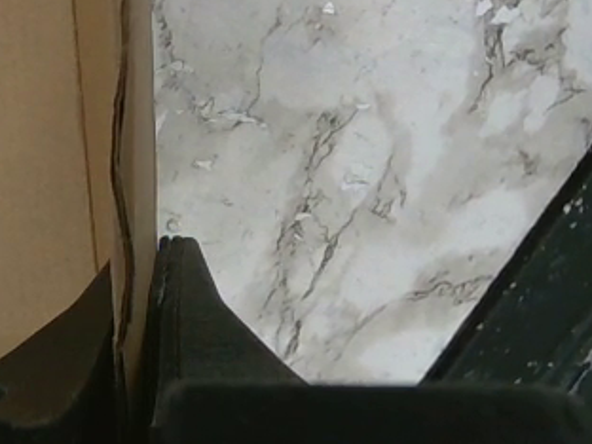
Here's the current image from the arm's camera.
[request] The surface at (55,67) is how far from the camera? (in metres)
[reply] 0.192
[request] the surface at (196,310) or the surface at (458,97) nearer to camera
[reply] surface at (196,310)
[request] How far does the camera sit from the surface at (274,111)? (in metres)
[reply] 0.319
